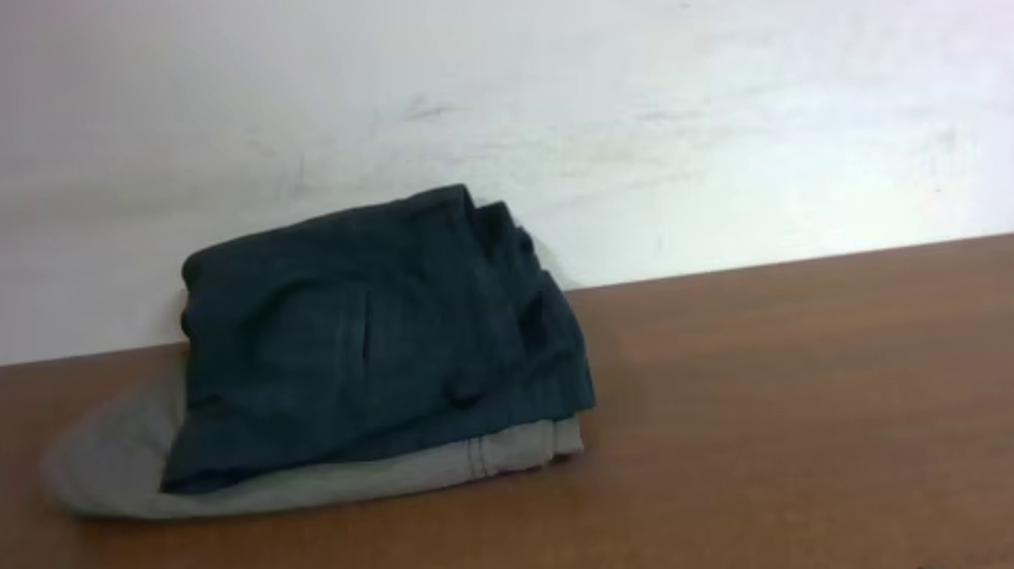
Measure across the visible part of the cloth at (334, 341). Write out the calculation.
True size ≈ 24.7 cm
Edges: (187, 375), (557, 290)
Apparent size = √((557 − 187)² + (375 − 290)²) = 380 px
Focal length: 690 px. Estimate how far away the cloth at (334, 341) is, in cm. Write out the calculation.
Depth = focal length × true size ÷ apparent size = 690 × 24.7 ÷ 380 = 44.9 cm
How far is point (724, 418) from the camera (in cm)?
43.9
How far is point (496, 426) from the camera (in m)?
0.40
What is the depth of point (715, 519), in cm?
35.9
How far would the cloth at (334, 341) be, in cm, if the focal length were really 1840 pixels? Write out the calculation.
Depth = focal length × true size ÷ apparent size = 1840 × 24.7 ÷ 380 = 119.6 cm
